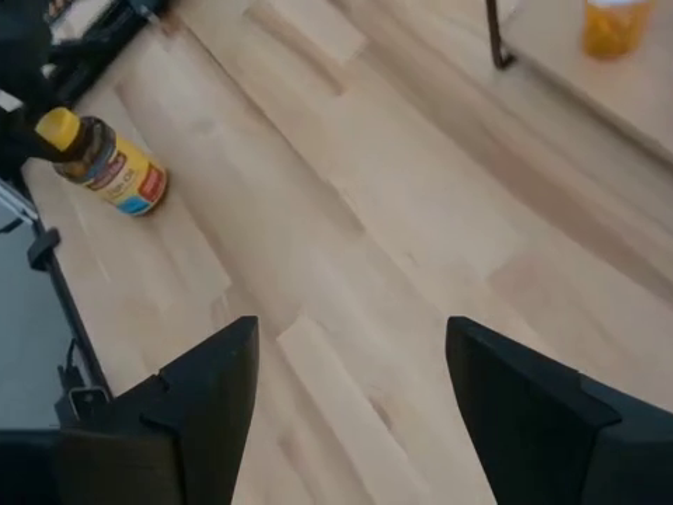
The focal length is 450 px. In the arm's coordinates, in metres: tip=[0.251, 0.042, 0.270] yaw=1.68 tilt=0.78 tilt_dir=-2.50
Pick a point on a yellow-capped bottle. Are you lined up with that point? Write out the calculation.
Yellow-capped bottle: at (114, 169)
Spot straight below the gripper: (490, 373)
Offset right in the image ≈ -0.345 m
Offset up in the image ≈ 0.214 m
Image right, in the arm's axes = (cos(yaw), sin(yaw)) = (cos(1.68), sin(1.68)) = (-0.109, 0.994)
Image up, in the arm's axes = (-sin(yaw), cos(yaw)) = (-0.994, -0.109)
Move = offset right × image right + offset up × image up = -0.345 × (-0.109, 0.994) + 0.214 × (-0.994, -0.109) = (-0.175, -0.366) m
New position = tip + move = (0.251, 0.042) + (-0.175, -0.366) = (0.076, -0.324) m
Length of the move = √((-0.175)² + (-0.366)²) = 0.406 m
Lined up (within 0.02 m)? 0.406 ≥ 0.02, so no
